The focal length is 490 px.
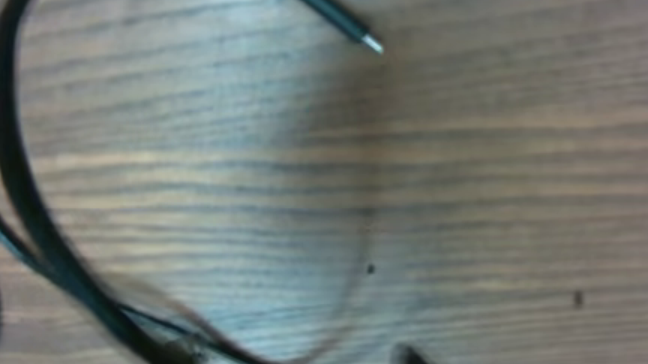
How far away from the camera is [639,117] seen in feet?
0.561

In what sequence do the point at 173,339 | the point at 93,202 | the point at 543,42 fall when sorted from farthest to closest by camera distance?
the point at 173,339 → the point at 93,202 → the point at 543,42

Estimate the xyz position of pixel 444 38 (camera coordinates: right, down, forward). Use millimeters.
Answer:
(40, -47, 162)

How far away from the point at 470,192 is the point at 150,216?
0.122 meters

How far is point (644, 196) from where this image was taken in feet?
0.596

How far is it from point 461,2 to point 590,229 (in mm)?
99

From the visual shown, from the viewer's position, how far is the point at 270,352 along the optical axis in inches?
8.27

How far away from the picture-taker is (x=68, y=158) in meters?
0.179

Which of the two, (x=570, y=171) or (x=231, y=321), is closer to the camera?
(x=570, y=171)

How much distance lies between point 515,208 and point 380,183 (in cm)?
5.2

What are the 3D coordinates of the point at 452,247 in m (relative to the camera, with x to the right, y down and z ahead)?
(0.049, 0.026, 0.190)

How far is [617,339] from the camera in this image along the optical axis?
20.5cm

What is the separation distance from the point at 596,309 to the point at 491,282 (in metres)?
0.045

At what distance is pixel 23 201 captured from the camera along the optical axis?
18.6 centimetres

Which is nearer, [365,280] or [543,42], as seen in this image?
[543,42]

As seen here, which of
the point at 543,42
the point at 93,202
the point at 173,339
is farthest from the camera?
the point at 173,339

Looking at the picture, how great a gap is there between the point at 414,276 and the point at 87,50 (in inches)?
5.79

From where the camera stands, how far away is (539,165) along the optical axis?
0.178 m

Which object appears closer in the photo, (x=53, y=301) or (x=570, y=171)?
(x=570, y=171)

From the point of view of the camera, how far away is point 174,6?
0.523ft

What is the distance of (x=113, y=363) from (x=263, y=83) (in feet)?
0.476

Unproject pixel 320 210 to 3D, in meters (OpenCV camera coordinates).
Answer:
(-0.002, 0.011, 0.185)

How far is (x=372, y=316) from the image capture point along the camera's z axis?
0.202m
